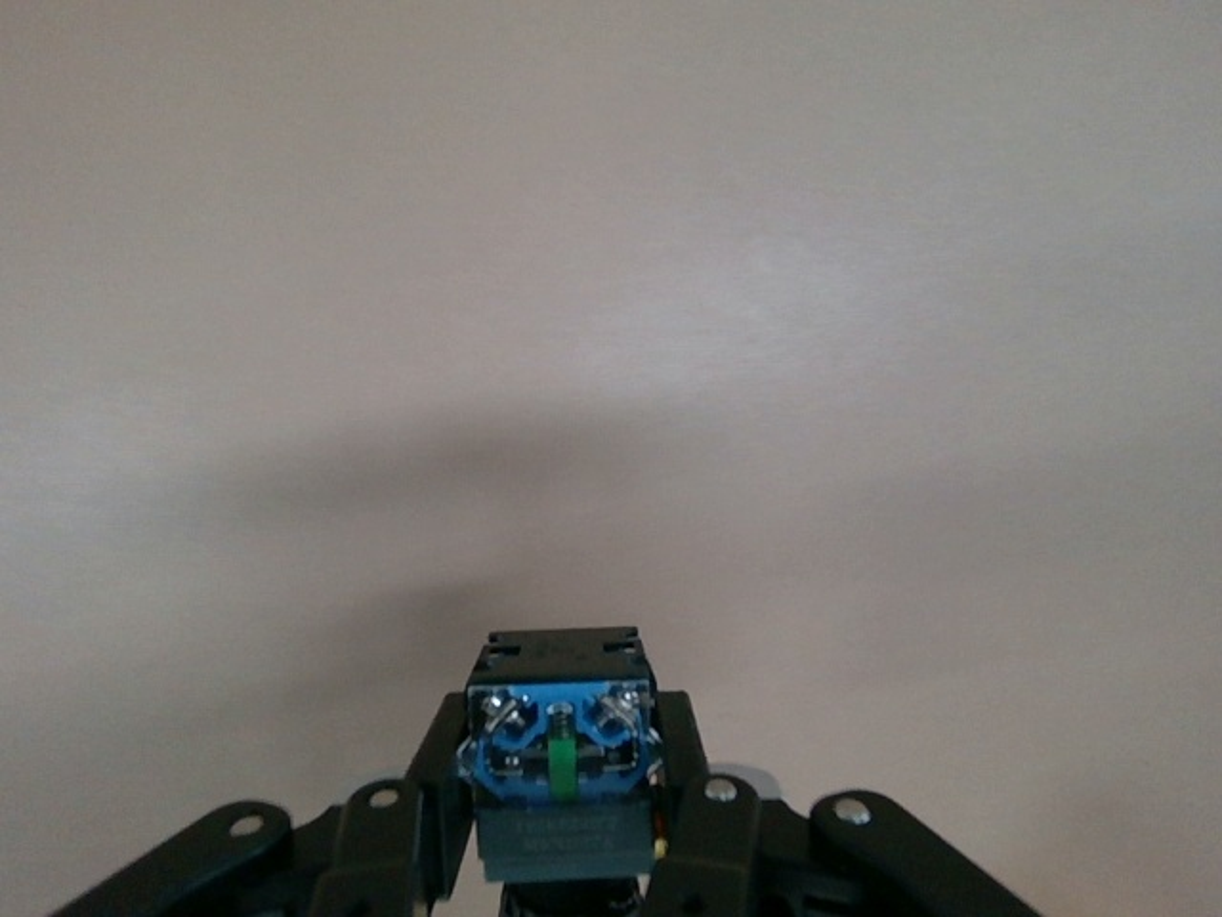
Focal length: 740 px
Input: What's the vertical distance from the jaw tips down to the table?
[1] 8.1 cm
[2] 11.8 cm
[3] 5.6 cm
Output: [2]
